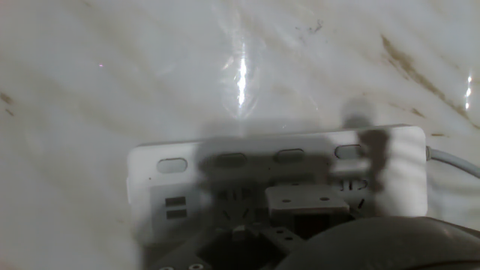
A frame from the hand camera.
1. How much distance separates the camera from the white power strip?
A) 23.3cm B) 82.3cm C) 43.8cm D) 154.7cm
A
